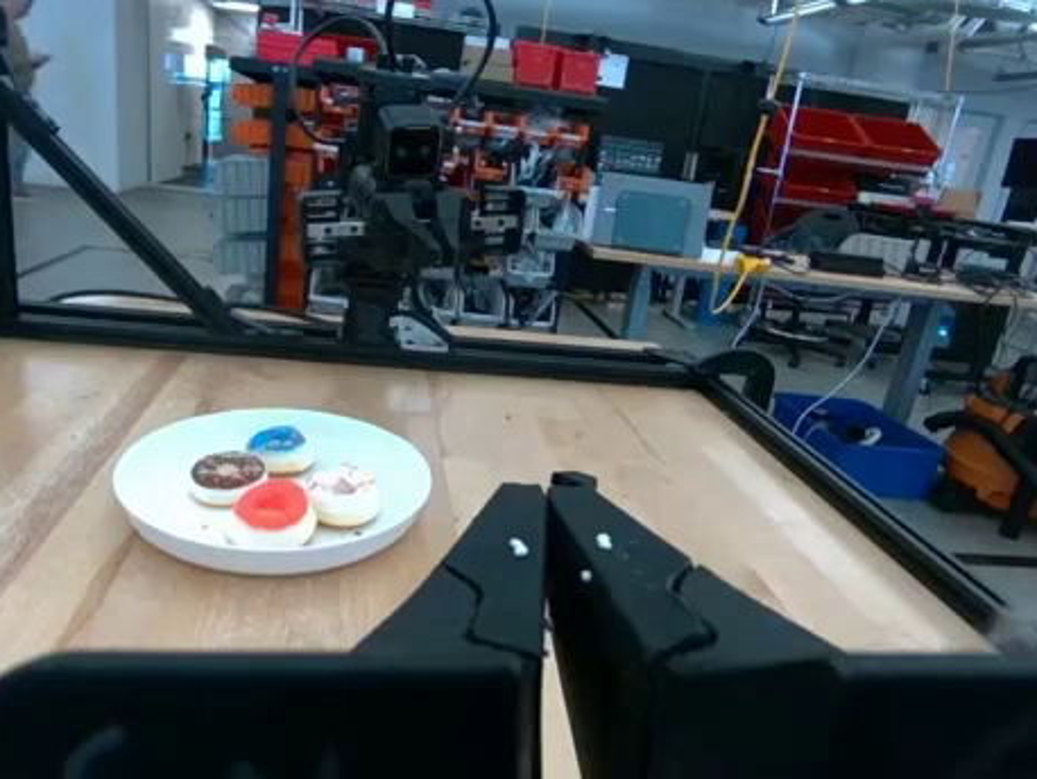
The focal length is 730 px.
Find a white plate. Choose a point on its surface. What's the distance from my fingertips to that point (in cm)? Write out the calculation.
Where the fingertips would meet: at (543, 497), depth ≈ 10.9 cm
White plate: at (173, 519), depth ≈ 42.0 cm
Ahead = object depth - fingertip depth = 42.0 - 10.9 = 31.1 cm
Right of the fingertips ≈ -18.2 cm
Down from the fingertips ≈ 6.6 cm
Total distance = √(ahead² + right² + down²) = √(31.1² + (-18.2)² + 6.6²) = 36.6 cm
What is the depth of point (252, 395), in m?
0.652
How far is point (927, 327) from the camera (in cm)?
294.7
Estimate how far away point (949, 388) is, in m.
3.567
